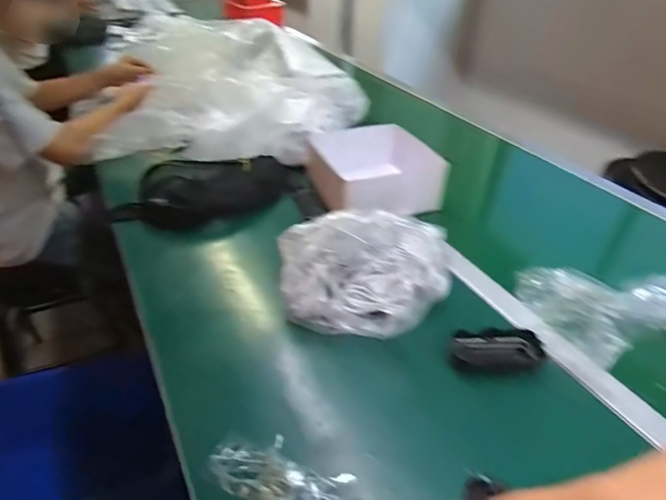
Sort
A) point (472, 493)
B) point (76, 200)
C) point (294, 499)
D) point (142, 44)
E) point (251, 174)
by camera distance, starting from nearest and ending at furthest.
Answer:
point (472, 493)
point (294, 499)
point (251, 174)
point (76, 200)
point (142, 44)

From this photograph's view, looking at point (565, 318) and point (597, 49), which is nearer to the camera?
point (565, 318)

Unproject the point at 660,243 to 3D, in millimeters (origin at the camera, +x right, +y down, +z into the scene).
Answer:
(1245, -24, 1707)

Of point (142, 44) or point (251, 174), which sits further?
point (142, 44)

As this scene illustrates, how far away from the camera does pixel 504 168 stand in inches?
90.31

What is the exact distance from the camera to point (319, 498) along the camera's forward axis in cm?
43.1

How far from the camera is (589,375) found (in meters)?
0.544

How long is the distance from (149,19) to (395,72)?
1042 millimetres

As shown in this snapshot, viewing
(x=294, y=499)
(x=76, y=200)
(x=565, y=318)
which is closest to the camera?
(x=294, y=499)

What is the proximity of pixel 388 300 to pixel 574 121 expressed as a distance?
2.251m

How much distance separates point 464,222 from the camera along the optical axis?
2397 millimetres

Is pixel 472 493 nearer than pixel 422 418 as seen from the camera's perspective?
Yes

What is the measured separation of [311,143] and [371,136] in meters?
0.142

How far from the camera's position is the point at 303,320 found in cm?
61.7

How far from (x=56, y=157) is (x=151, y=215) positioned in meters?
0.457

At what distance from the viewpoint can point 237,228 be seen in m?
0.830

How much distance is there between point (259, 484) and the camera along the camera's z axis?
44.4 centimetres

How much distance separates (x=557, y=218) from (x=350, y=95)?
1326mm

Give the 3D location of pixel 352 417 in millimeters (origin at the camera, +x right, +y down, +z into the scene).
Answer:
(25, 219, 588)

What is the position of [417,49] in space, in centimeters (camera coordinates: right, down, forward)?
(37.8, -89.3, 199.9)

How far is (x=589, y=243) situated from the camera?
1872 millimetres

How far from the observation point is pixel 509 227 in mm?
2221

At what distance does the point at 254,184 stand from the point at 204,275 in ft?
0.815
